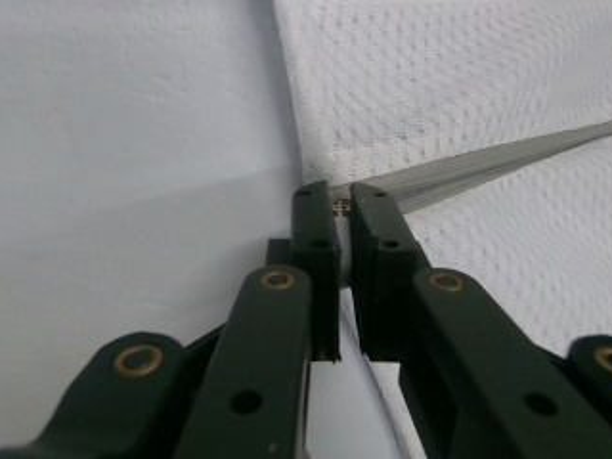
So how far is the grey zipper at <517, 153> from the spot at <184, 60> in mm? About 148 mm.
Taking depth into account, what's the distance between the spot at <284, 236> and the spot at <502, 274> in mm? About 102 mm.
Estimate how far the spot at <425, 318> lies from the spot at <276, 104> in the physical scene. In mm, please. About 90 mm.
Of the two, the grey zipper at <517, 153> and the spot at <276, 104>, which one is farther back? The grey zipper at <517, 153>.
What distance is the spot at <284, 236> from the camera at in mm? About 124 mm.
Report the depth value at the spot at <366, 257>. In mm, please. About 87 mm.
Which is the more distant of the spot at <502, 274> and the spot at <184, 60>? The spot at <502, 274>.
